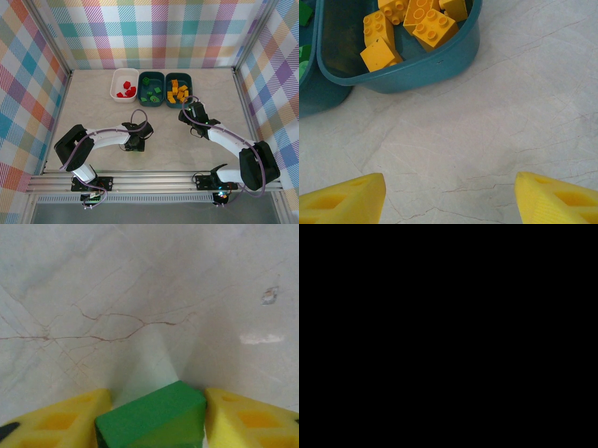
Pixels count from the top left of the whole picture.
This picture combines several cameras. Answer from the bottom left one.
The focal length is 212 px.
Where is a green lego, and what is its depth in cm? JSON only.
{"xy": [152, 421], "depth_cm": 6.9}
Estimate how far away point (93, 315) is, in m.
0.081
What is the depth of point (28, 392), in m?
0.092
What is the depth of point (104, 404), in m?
0.086
